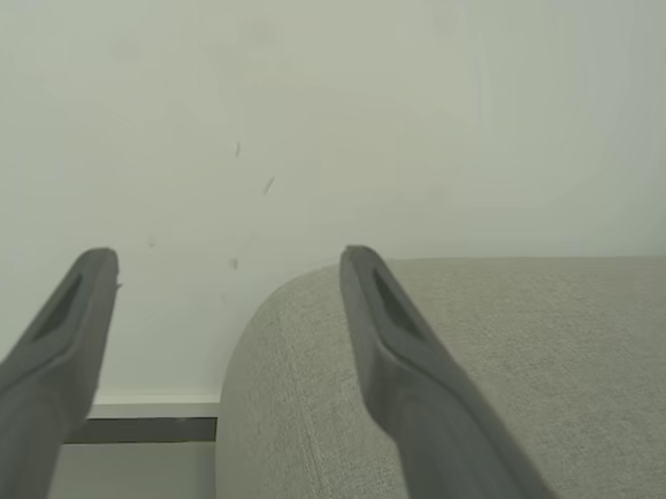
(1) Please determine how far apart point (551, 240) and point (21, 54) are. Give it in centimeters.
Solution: ~57.6 centimeters
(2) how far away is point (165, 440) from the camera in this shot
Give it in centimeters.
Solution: ~66.4 centimeters
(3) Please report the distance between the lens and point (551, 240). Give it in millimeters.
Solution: ~660 millimeters
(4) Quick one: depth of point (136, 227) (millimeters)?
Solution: ~551 millimeters
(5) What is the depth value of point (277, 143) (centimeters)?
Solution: ~54.7 centimeters
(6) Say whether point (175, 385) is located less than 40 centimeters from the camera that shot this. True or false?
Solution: false
